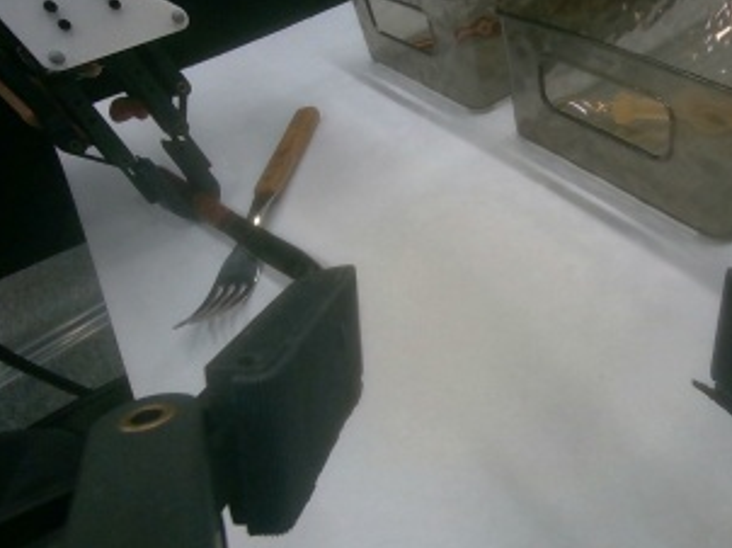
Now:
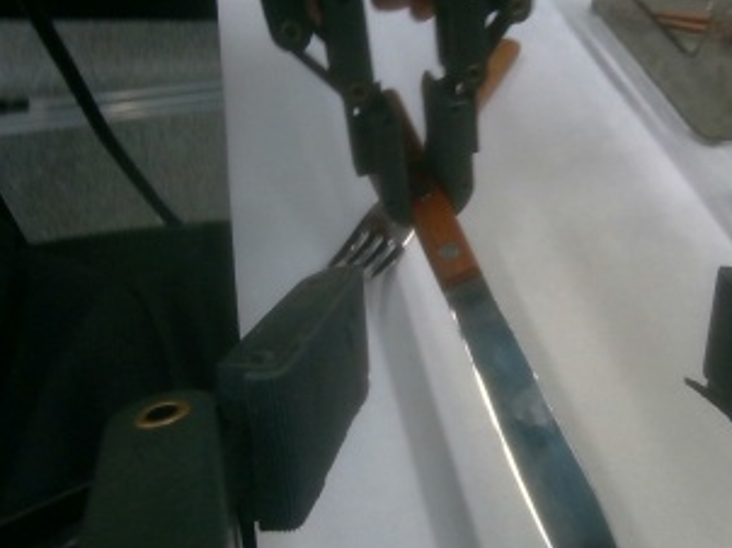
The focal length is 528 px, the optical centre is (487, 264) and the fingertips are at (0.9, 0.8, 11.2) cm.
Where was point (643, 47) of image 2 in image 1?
[413, 67]
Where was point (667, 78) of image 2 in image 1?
[438, 80]
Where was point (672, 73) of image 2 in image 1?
[437, 74]
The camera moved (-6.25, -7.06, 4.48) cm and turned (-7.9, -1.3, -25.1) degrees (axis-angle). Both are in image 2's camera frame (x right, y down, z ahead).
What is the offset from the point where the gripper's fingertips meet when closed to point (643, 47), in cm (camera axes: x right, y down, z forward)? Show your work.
Match in image 1: (413, 67)
Lens distortion: small
Corrected for the turn = (413, 67) rotated by (7.9, 1.3, 25.1) degrees = (533, -30)
Shift in x = 533 - 643 = -110 px
Pixels from centre = 533 - 487 = 46 px
Depth = (focal length * move right - pixels from centre * move ahead) / shift = (528 * (-6.25) - 46 * 4.48) / (-110) = (-3300 - 206.08) / (-110) = -3506.08 / (-110) = 31.9 cm
Right of the camera = (x - centre x) * depth / focal length = (643 - 487) * 31.9 / 528 = 9.4 cm
Down from the camera = (y - centre y) * depth / focal length = (47 - 264) * 31.9 / 528 = -13.1 cm
Offset = (right, down, depth) - fingertips = (9.4, -13.1, 31.9) - (0.9, 0.8, 11.2) = (8.5, -13.9, 20.7) cm
Between the fingers? no
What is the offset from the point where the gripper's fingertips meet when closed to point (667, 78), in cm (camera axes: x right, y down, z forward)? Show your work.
Match in image 1: (438, 80)
Lens distortion: small
Corrected for the turn = (438, 80) rotated by (7.9, 1.3, 25.1) degrees = (551, -5)
Shift in x = 551 - 667 = -116 px
Pixels from centre = 551 - 487 = 64 px
Depth = (focal length * move right - pixels from centre * move ahead) / shift = (528 * (-6.25) - 64 * 4.48) / (-116) = (-3300 - 286.72) / (-116) = -3586.72 / (-116) = 30.9 cm
Right of the camera = (x - centre x) * depth / focal length = (667 - 487) * 30.9 / 528 = 10.5 cm
Down from the camera = (y - centre y) * depth / focal length = (78 - 264) * 30.9 / 528 = -10.9 cm
Offset = (right, down, depth) - fingertips = (10.5, -10.9, 30.9) - (0.9, 0.8, 11.2) = (9.6, -11.7, 19.7) cm
Between the fingers? no
